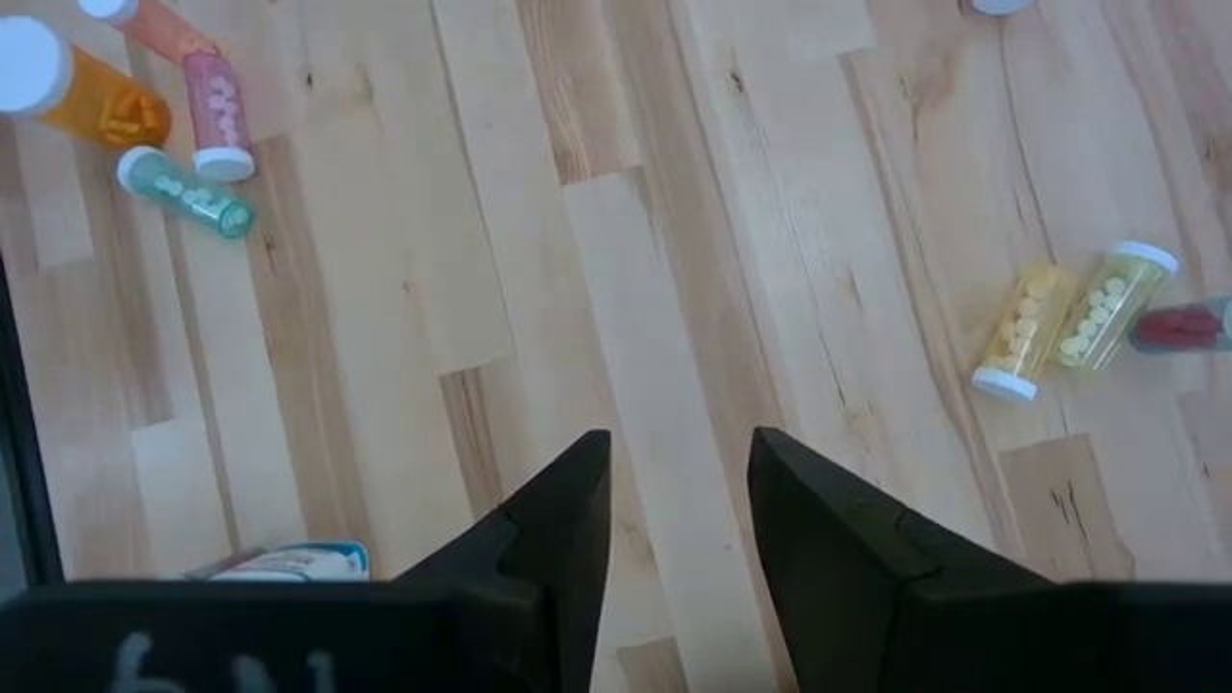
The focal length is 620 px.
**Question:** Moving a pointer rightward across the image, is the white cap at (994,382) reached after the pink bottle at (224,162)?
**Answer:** yes

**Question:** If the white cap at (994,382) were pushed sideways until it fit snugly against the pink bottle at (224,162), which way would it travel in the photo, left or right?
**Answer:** left

